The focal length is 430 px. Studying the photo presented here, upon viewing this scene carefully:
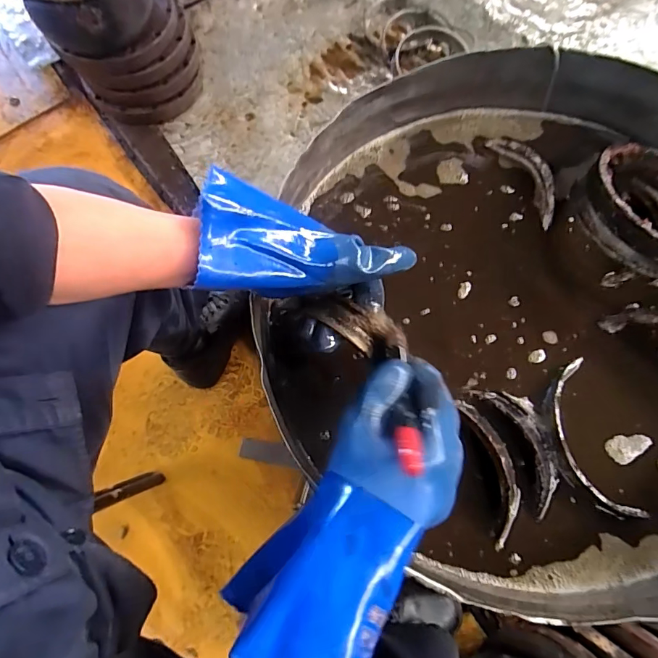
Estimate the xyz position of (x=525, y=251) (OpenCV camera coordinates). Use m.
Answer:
(0.236, -0.093, 0.516)

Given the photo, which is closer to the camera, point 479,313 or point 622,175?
point 479,313

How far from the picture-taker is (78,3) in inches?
26.83

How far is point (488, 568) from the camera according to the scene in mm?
415

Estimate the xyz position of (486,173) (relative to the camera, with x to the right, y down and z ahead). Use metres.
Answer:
(0.203, -0.200, 0.551)

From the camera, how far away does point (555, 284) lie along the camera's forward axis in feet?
1.648

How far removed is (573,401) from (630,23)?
3.478ft

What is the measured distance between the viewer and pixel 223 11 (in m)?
1.004

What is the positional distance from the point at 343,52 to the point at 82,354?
0.943 metres

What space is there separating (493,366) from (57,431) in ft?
1.428

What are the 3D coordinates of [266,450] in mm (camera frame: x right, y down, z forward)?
(-111, 214, 756)

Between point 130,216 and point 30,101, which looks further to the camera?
point 30,101

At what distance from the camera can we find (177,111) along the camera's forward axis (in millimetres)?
926

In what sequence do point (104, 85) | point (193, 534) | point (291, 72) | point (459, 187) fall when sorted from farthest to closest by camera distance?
point (291, 72)
point (104, 85)
point (193, 534)
point (459, 187)

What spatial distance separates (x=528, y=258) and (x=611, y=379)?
6.38 inches

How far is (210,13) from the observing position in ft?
3.270

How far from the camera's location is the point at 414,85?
49.8 centimetres

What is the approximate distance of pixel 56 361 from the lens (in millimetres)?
377

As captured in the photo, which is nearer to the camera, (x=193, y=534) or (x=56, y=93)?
(x=193, y=534)

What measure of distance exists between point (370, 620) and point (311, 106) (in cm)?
97.9

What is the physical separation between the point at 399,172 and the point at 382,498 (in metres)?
0.414

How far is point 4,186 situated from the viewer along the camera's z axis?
0.272 meters

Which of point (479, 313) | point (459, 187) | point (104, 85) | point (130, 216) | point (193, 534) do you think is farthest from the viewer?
point (104, 85)
